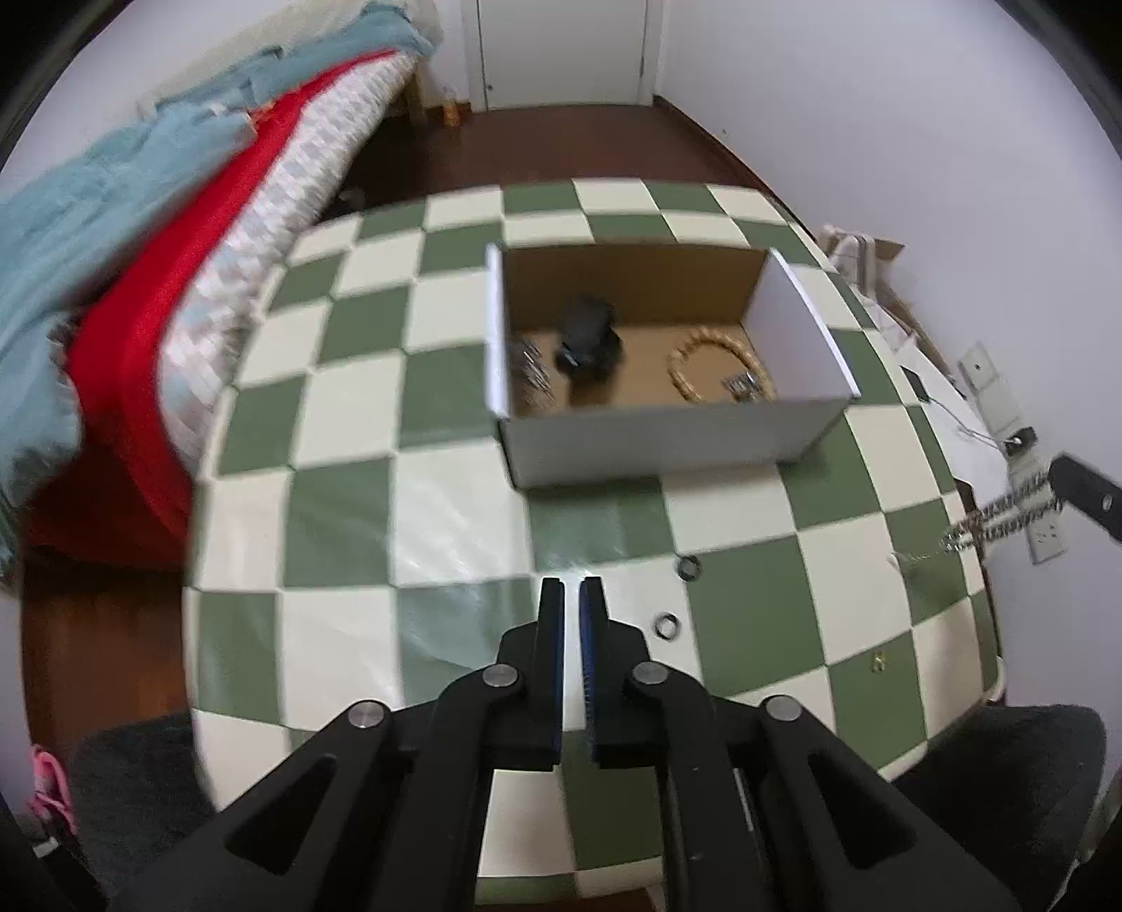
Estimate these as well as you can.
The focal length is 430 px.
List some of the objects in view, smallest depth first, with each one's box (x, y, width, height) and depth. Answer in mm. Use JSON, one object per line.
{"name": "white cardboard box", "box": [485, 243, 375, 245], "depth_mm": 183}
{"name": "black ring", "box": [652, 612, 30, 30], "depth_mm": 203}
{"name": "black ring", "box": [676, 555, 25, 27], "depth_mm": 215}
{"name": "beaded bracelet", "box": [668, 328, 107, 75], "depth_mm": 273}

